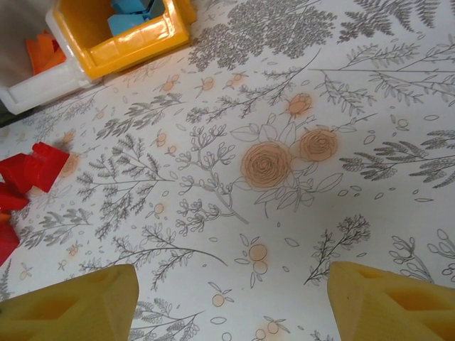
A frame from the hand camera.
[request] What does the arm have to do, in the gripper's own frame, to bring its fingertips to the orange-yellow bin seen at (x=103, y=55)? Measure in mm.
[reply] Left 127 mm, up 60 mm and forward 233 mm.
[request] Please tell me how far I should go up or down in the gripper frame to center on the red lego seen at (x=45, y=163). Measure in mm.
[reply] Down 43 mm.
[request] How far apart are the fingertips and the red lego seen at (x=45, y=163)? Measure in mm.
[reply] 277 mm.
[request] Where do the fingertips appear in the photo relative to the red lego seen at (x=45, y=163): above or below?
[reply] Below.
